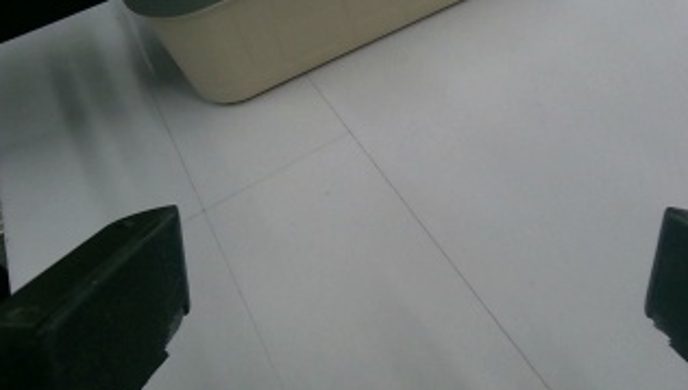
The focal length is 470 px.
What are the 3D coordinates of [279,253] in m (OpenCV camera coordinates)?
(-0.031, 0.029, 0.238)

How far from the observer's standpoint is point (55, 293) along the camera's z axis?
0.211 ft

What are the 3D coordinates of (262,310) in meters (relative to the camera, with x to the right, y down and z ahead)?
(-0.038, 0.054, 0.224)

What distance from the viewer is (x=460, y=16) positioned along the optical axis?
0.309 metres

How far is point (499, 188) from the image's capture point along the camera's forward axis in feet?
0.767

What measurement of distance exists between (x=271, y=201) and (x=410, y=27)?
0.500 feet

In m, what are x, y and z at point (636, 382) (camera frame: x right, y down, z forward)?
(0.113, 0.073, 0.176)

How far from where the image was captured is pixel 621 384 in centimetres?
17.7

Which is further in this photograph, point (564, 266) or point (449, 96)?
point (449, 96)

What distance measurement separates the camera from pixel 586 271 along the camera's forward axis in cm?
20.3

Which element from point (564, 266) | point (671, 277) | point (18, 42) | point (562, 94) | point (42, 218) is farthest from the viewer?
point (18, 42)

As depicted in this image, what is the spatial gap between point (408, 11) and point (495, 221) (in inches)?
5.97

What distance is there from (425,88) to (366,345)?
154mm

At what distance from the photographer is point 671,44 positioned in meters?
0.264

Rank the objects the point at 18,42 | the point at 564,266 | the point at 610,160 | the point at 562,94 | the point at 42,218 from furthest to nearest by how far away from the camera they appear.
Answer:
1. the point at 18,42
2. the point at 42,218
3. the point at 562,94
4. the point at 610,160
5. the point at 564,266

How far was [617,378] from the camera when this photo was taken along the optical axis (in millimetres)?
178

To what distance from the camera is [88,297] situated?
65 mm

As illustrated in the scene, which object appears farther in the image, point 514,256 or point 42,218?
point 42,218

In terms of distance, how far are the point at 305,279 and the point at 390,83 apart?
13.2 cm

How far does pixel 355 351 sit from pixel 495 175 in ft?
0.366

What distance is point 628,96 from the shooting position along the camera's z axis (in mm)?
250

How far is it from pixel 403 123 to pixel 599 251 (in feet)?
0.400

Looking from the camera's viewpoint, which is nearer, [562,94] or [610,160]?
[610,160]
